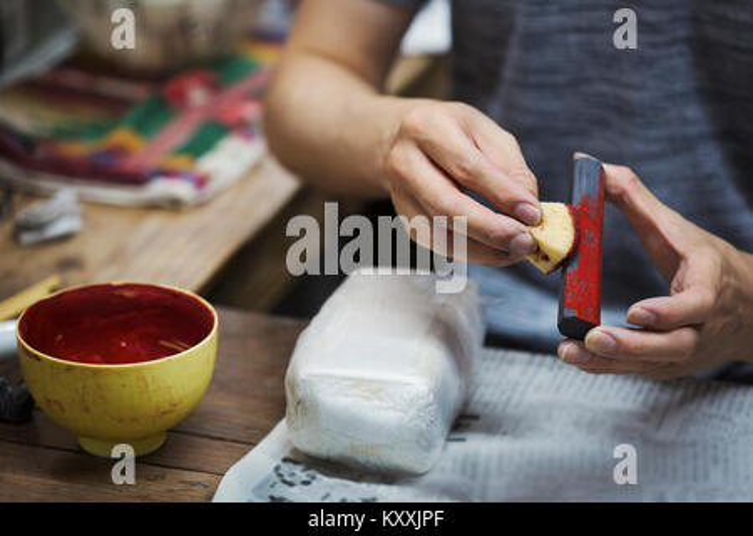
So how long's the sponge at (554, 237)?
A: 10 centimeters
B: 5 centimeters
B

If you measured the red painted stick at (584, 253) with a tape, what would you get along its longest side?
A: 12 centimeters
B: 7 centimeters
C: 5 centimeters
A

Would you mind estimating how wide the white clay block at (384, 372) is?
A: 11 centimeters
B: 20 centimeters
A

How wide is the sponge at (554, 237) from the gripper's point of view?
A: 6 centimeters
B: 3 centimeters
B

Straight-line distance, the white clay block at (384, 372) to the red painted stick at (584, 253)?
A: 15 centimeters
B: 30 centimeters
A

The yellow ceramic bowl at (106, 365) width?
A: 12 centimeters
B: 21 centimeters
A

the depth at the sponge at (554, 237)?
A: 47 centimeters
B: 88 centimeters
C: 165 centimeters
B

